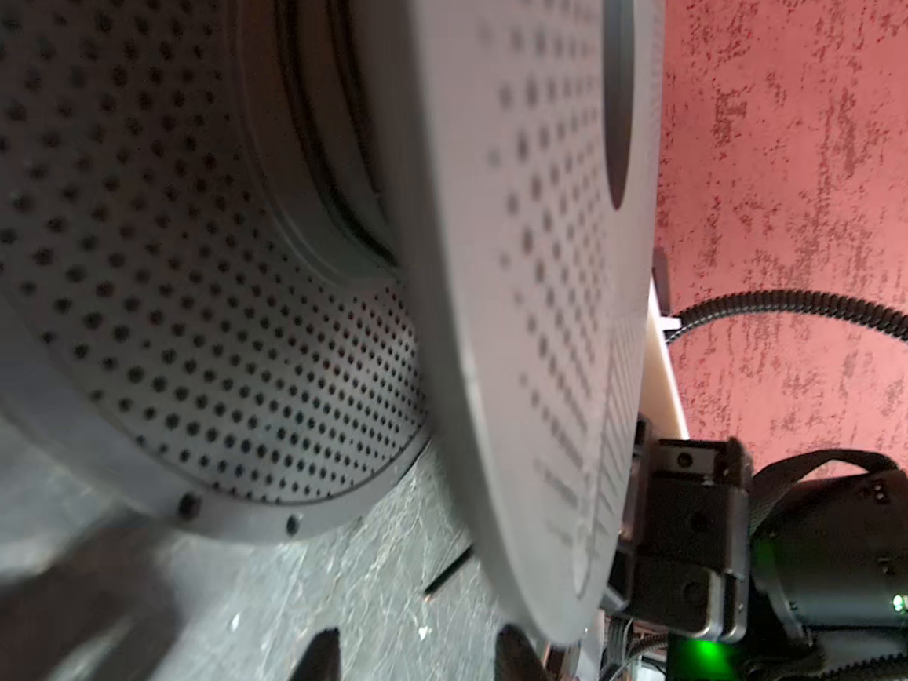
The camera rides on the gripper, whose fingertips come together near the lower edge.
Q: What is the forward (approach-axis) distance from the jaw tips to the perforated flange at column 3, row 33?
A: 1.5 centimetres
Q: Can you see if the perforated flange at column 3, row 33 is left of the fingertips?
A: yes
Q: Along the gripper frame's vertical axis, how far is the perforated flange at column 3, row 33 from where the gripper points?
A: 9.2 centimetres up
